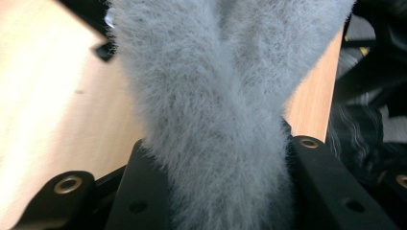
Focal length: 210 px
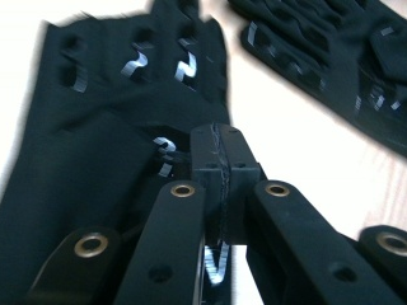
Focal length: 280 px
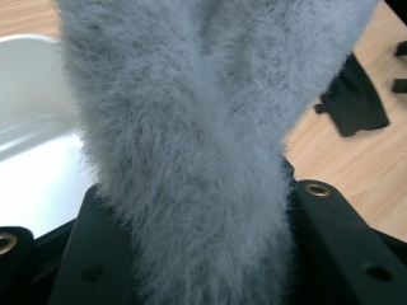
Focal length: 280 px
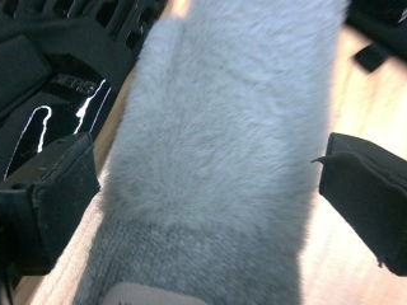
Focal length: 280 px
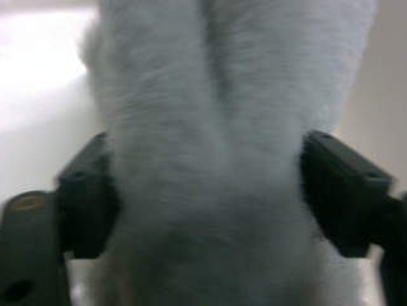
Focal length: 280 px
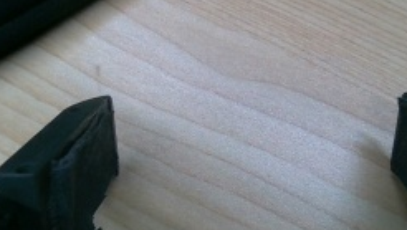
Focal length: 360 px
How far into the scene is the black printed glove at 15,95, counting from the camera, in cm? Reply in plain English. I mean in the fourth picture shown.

Close to 12.7 centimetres.

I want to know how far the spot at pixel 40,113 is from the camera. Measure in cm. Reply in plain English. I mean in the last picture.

Somewhere near 11.5 centimetres.

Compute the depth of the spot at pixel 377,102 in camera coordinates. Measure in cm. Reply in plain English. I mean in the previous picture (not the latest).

About 18.9 centimetres.

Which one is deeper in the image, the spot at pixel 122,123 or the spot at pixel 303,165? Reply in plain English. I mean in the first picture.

The more distant is the spot at pixel 122,123.

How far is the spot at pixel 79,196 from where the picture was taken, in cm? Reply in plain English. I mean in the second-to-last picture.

Close to 7.0 centimetres.

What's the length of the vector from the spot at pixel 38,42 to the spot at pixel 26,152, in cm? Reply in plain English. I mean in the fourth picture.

About 6.1 centimetres, straight-line.

